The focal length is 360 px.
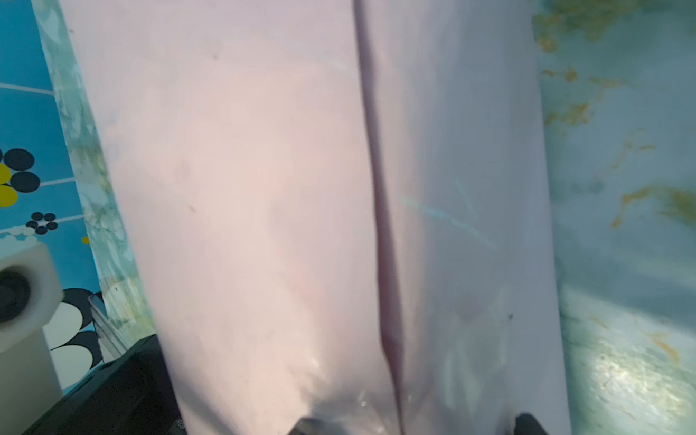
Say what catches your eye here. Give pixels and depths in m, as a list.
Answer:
- paper [262, 171]: 0.076 m

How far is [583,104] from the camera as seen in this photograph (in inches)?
3.77

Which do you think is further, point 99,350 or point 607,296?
point 99,350

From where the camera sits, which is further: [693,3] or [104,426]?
[104,426]

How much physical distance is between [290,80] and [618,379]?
129 millimetres

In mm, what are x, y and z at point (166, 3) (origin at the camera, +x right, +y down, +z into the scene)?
(-36, -41, 82)

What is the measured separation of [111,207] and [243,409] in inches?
16.53

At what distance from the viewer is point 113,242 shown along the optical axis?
490 mm

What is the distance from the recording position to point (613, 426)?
106mm

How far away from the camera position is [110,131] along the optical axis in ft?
0.35

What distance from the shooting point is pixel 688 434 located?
0.295ft

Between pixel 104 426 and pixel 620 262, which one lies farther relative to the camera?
pixel 104 426

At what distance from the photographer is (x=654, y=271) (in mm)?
90

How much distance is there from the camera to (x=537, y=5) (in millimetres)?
100

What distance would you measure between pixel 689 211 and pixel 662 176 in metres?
0.01

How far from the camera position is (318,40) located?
6.1 centimetres

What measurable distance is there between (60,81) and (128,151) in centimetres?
46.5

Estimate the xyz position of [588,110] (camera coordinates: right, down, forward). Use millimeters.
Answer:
(71, -30, 95)
